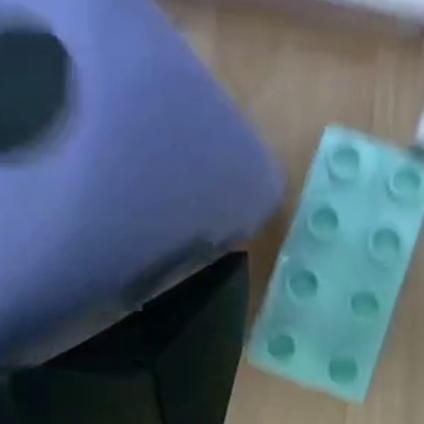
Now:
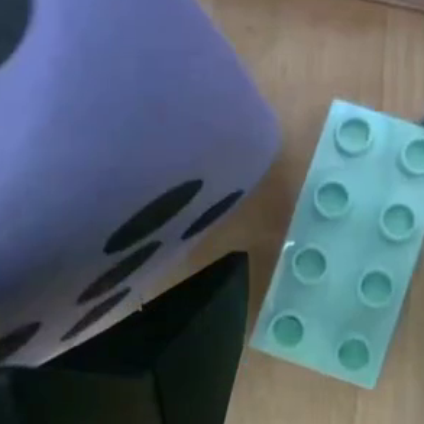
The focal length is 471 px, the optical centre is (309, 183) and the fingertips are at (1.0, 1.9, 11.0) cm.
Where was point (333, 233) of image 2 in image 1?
[324, 255]
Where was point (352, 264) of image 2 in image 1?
[342, 284]
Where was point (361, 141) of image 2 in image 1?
[351, 168]
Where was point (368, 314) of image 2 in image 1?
[357, 331]
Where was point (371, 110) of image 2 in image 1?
[361, 139]
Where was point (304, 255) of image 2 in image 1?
[297, 277]
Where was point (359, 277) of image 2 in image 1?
[349, 296]
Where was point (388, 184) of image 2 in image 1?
[376, 209]
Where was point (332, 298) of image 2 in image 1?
[322, 317]
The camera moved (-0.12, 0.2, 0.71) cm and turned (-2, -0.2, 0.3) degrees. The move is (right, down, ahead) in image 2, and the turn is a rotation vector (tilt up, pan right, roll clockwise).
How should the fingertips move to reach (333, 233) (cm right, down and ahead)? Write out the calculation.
Same point in image 1: (324, 255)
Lens distortion: small
Corrected for the turn = (324, 255) rotated by (2, 0.2, -0.3) degrees = (326, 238)
Parallax in x = 326 - 333 = -7 px, too small to triangulate
Depth by eye ≈ 10.9 cm
Right of the camera = (x - centre x) * depth / focal length = (333 - 309) * 10.9 / 471 = 0.6 cm
Down from the camera = (y - centre y) * depth / focal length = (233 - 183) * 10.9 / 471 = 1.2 cm
Offset = (right, down, depth) - fingertips = (0.6, 1.2, 10.9) - (1.0, 1.9, 11.0) = (-0.4, -0.7, -0.1) cm
Between the fingers? yes
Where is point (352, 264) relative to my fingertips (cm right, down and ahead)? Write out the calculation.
Same point in image 1: (342, 284)
Lens distortion: small
Corrected for the turn = (342, 284) rotated by (2, 0.2, -0.3) degrees = (344, 267)
Parallax in x = 344 - 352 = -8 px, too small to triangulate
Depth by eye ≈ 10.8 cm
Right of the camera = (x - centre x) * depth / focal length = (352 - 309) * 10.8 / 471 = 1.0 cm
Down from the camera = (y - centre y) * depth / focal length = (264 - 183) * 10.8 / 471 = 1.9 cm
Offset = (right, down, depth) - fingertips = (1.0, 1.9, 10.8) - (1.0, 1.9, 11.0) = (0.0, 0.0, -0.2) cm
Between the fingers? yes
